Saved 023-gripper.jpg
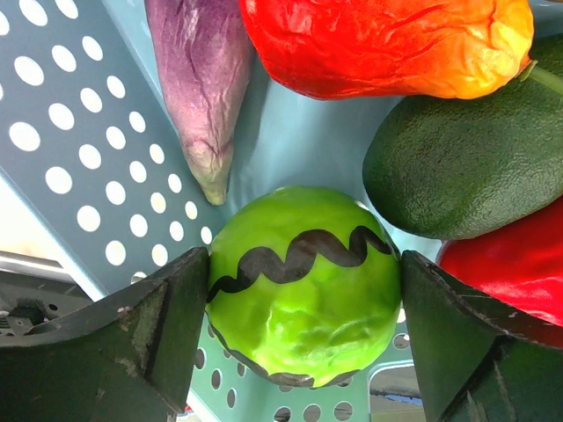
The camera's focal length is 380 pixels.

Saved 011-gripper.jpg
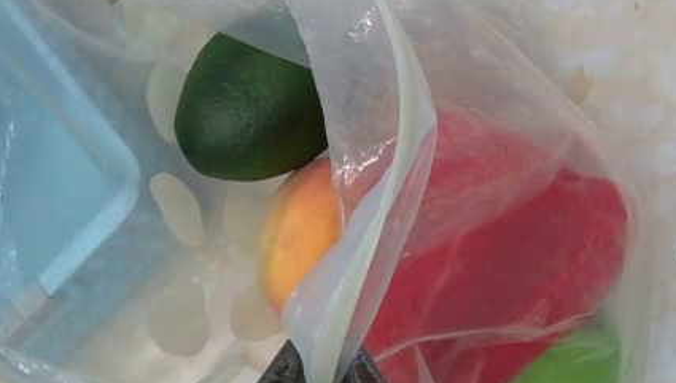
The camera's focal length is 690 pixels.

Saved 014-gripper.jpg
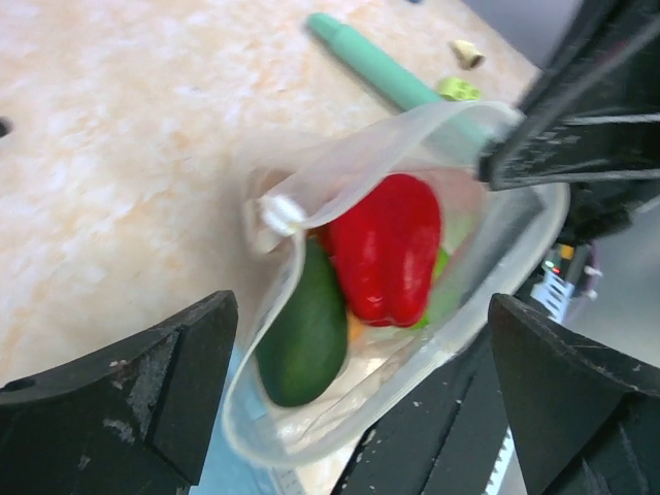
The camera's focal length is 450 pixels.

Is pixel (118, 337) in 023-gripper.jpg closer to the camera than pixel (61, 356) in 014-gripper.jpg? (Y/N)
Y
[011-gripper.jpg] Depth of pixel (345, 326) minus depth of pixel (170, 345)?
about -218 millimetres
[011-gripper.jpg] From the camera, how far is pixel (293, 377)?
about 114 millimetres
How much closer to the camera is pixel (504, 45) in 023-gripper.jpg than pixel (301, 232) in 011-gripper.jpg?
158 millimetres
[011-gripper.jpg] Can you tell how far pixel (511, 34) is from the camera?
about 331 millimetres
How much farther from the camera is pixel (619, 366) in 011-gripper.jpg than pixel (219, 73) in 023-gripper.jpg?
159 millimetres
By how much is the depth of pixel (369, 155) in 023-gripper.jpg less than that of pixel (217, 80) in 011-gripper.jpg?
103 millimetres
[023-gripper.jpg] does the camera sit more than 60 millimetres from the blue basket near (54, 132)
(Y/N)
Y
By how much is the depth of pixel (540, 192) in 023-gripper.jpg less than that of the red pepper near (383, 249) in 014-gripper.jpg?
145 millimetres
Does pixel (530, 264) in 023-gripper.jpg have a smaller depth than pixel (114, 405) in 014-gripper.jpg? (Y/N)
N
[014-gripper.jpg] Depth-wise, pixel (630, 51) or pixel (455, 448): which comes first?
pixel (630, 51)
